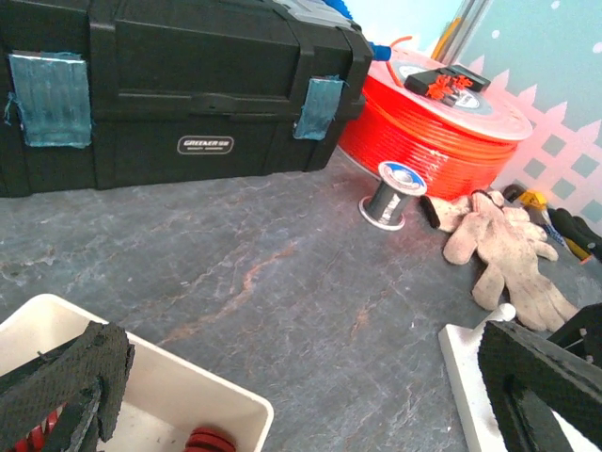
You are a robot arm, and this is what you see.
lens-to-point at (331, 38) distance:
39 cm
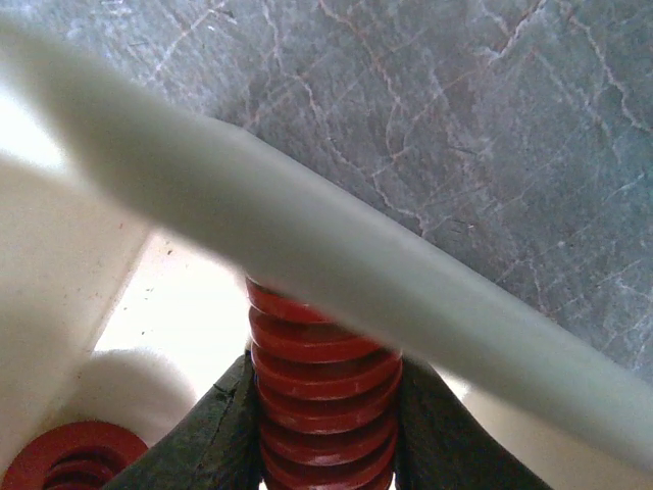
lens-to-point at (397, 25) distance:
8 cm
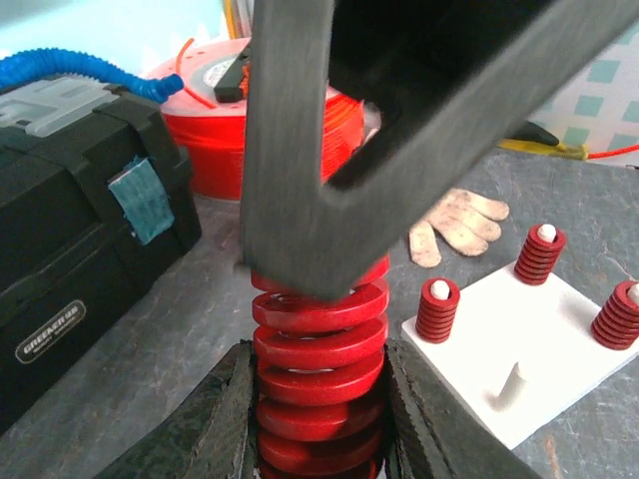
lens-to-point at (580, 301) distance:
36 cm
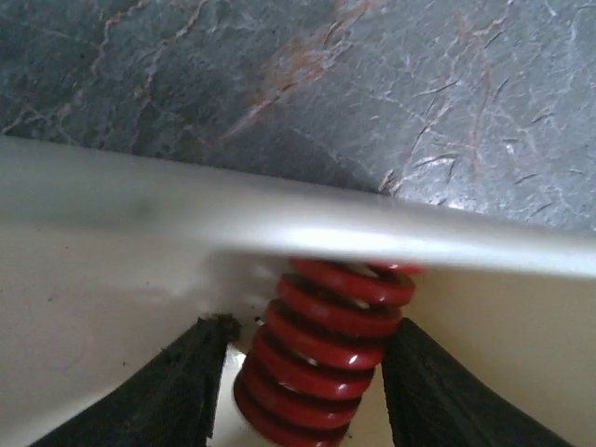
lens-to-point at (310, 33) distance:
9 cm
